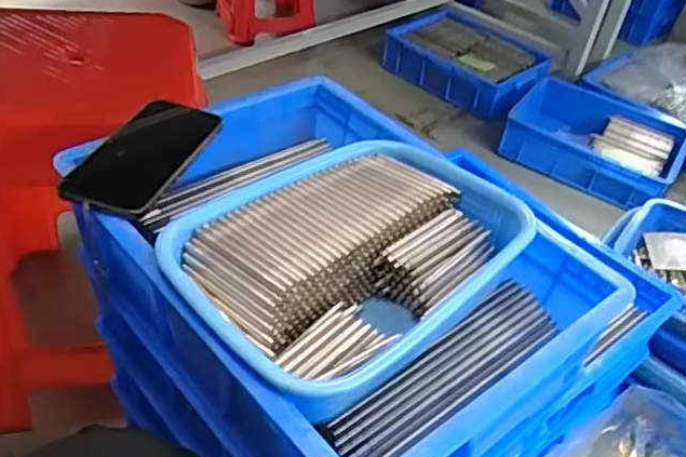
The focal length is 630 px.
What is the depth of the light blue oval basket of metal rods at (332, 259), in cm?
52.5
